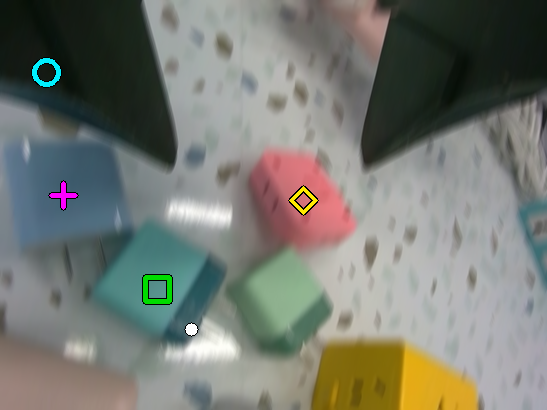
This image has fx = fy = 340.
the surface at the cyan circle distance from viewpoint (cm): 6.0
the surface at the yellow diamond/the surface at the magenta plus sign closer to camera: surface at the magenta plus sign
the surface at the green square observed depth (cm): 13.8
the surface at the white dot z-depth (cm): 14.1
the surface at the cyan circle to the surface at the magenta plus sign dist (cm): 8.6
